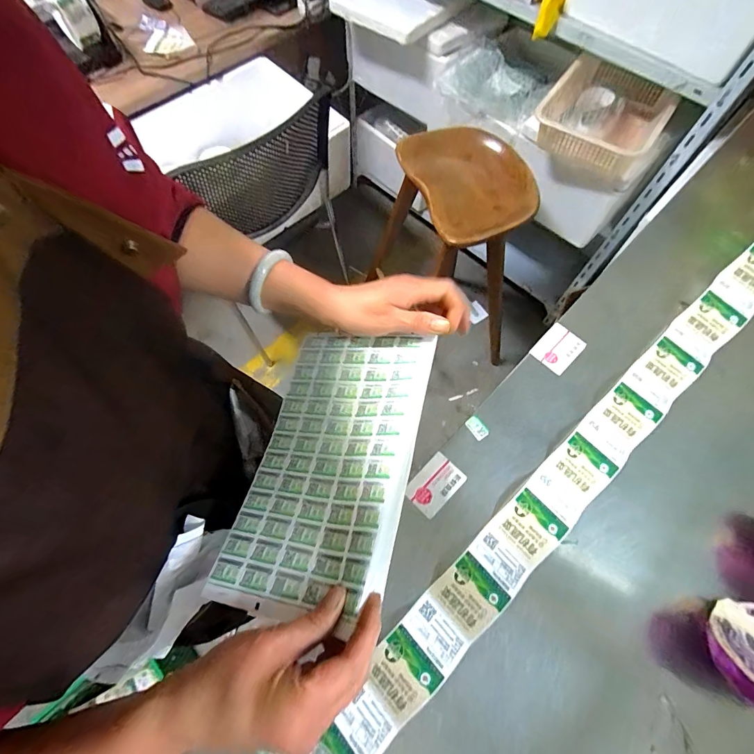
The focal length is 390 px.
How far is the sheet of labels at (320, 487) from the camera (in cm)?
36.1
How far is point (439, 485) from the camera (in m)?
0.418
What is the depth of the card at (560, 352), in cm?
48.5
